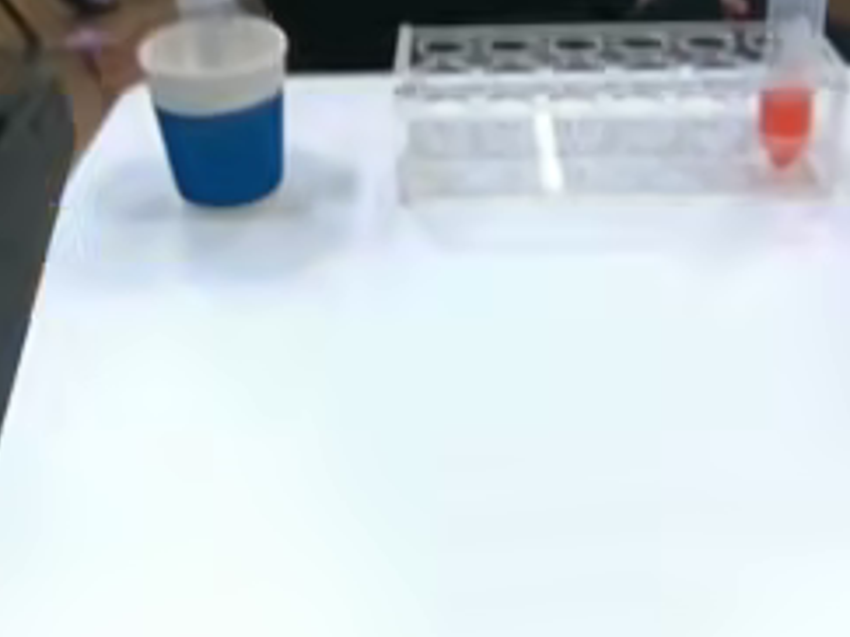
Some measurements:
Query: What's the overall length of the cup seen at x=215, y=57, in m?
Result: Around 0.098 meters
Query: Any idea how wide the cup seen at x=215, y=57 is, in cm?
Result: Around 6.2 centimeters
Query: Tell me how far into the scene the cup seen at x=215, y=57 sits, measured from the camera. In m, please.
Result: Around 0.601 meters
